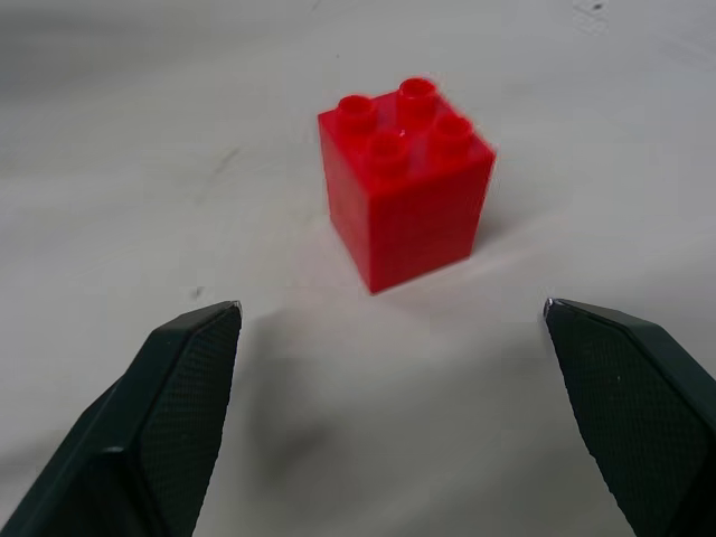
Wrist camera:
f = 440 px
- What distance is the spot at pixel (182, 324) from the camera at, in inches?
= 3.0
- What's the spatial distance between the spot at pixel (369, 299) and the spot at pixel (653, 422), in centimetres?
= 6.8
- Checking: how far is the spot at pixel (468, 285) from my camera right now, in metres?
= 0.120
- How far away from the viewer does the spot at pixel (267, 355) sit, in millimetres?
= 109
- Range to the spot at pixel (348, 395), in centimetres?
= 10.2
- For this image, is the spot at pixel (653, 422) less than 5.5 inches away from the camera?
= yep
